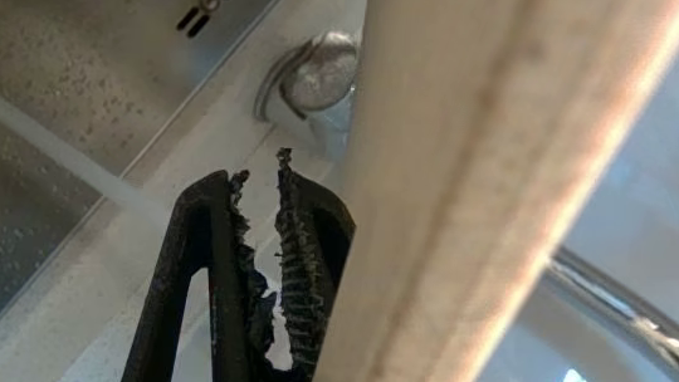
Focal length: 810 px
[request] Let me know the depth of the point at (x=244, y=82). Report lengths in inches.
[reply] 19 inches.
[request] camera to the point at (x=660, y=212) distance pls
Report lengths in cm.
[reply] Its depth is about 54 centimetres.
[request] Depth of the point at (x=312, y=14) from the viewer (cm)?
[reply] The point at (x=312, y=14) sits about 49 centimetres away.
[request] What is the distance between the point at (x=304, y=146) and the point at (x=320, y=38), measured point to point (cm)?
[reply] 7 centimetres
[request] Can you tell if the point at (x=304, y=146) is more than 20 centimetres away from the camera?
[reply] yes
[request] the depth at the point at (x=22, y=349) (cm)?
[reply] 43 centimetres.
